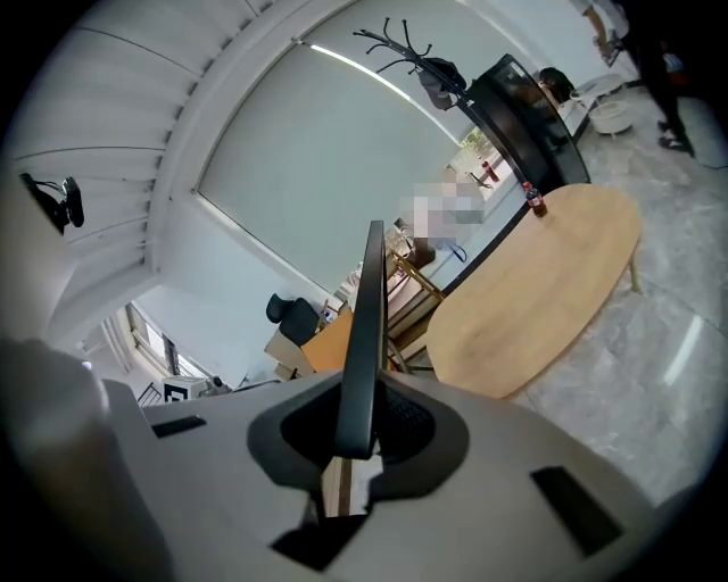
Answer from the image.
### Which of these two is further from the camera: the point at column 267, row 189, the point at column 355, row 134? Reply in plain English.
Of the point at column 267, row 189 and the point at column 355, row 134, the more remote from the camera is the point at column 267, row 189.

### Does the point at column 295, row 287 sit beyond the 10 feet mark from the camera?
no

### Distance of the point at column 345, row 167 from the lens? Reply in plain English.
The depth at the point at column 345, row 167 is 3.9 feet.

### Guess how far the point at column 261, row 176 is from the lens. Reply in plain English.
From the lens, the point at column 261, row 176 is about 3.9 feet away.

### distance camera the point at column 416, row 190
Reply in plain English.
Measured from the camera, the point at column 416, row 190 is 4.1 feet away.

### Length of the straight line joining the point at column 345, row 167 and the point at column 261, row 176? Reply in plain English.
The point at column 345, row 167 and the point at column 261, row 176 are 2.4 feet apart.

### How far off is the point at column 355, row 134 from the point at column 416, row 190? Reply in plain English.
The direct distance between the point at column 416, row 190 and the point at column 355, row 134 works out to 2.1 feet.

